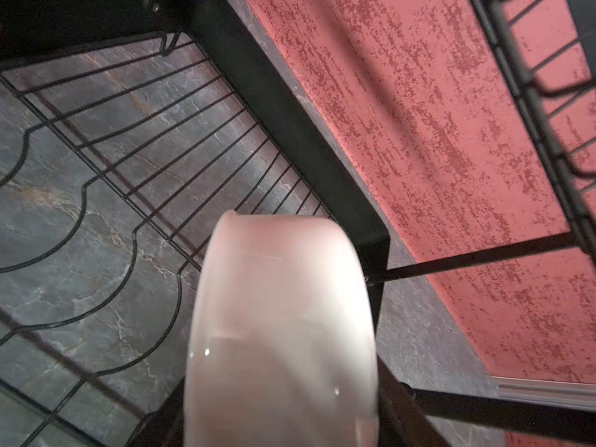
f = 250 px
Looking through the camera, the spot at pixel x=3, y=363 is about 4.4 inches away.
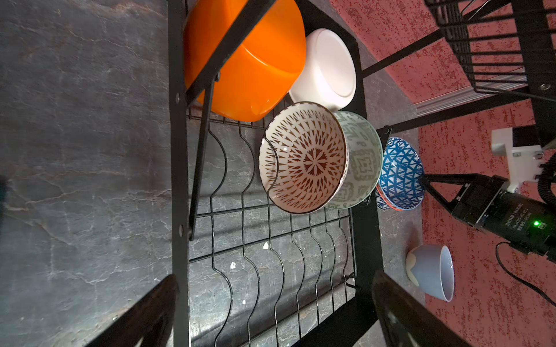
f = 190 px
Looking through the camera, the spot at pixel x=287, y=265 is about 10.8 inches away.
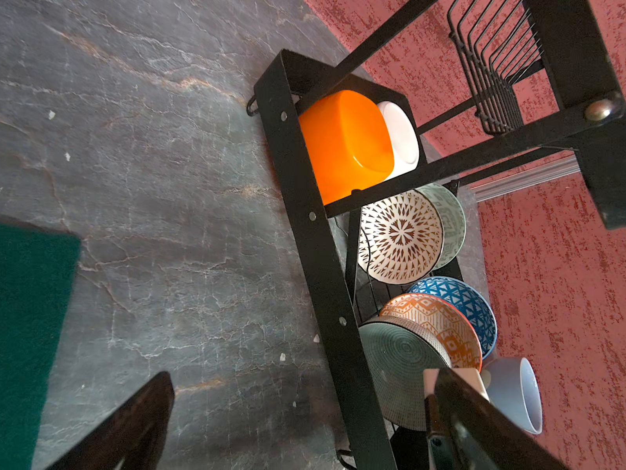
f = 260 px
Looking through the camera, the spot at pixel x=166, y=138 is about 9.1 inches away.
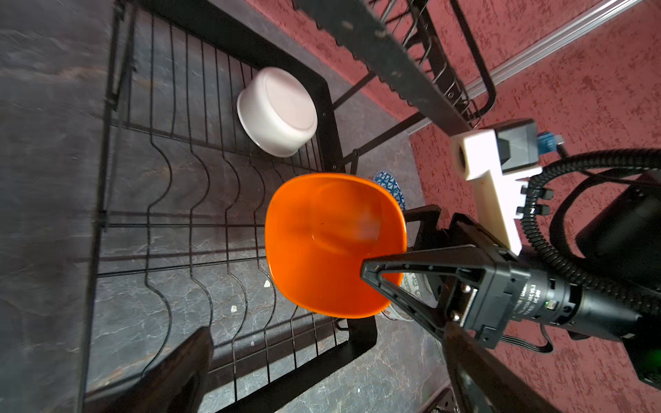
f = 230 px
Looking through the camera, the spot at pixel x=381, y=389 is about 15.2 inches away.
